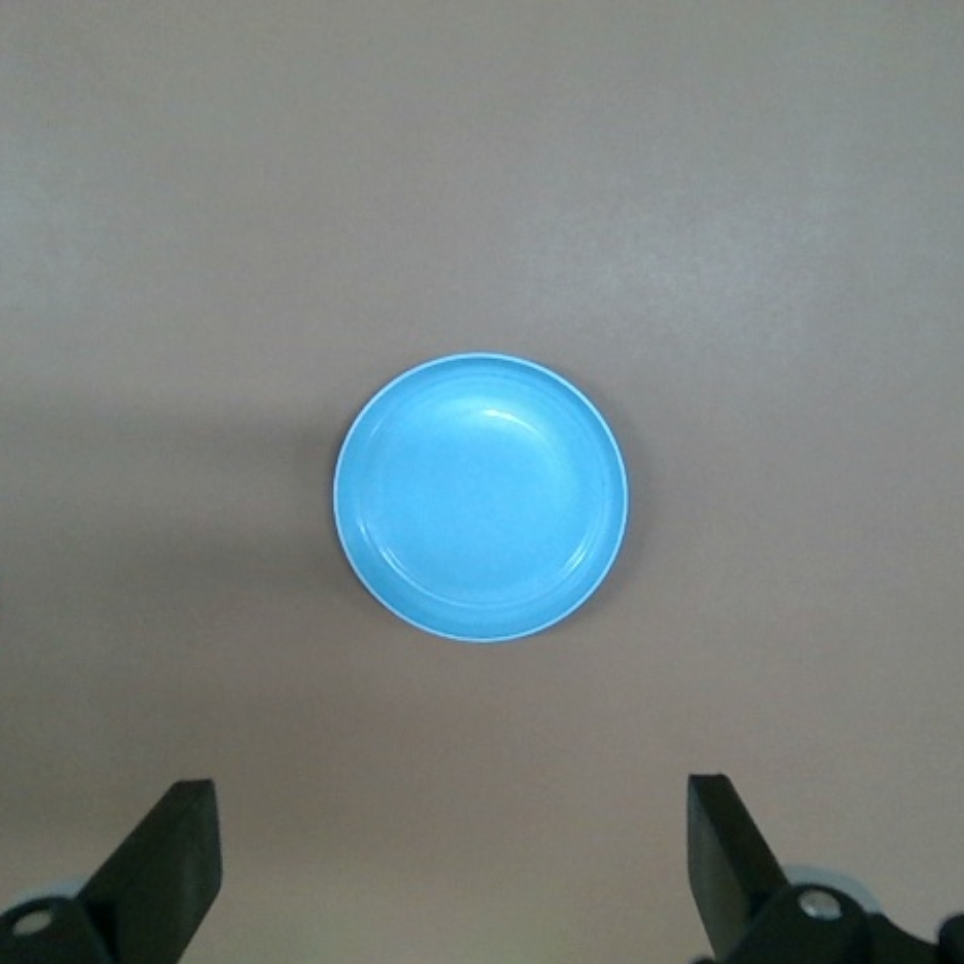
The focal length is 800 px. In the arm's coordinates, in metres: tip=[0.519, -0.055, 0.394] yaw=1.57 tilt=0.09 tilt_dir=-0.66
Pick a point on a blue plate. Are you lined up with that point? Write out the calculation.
Blue plate: at (483, 472)
Spot straight below the gripper: (516, 478)
Error right in the image: about -0.023 m
Error up in the image: about 0.004 m
Image right, in the arm's axes = (cos(yaw), sin(yaw)) = (cos(1.57), sin(1.57)) = (0.001, 1.000)
Image up, in the arm's axes = (-sin(yaw), cos(yaw)) = (-1.000, 0.001)
Move = error right * image right + error up * image up = -0.023 * (0.001, 1.000) + 0.004 * (-1.000, 0.001) = (-0.004, -0.023) m
Target = tip + move = (0.519, -0.055) + (-0.004, -0.023) = (0.515, -0.078) m
Length of the move = sqrt((-0.004)^2 + (-0.023)^2) = 0.023 m
Lined up (within 0.02 m)? 0.023 >= 0.02, so no
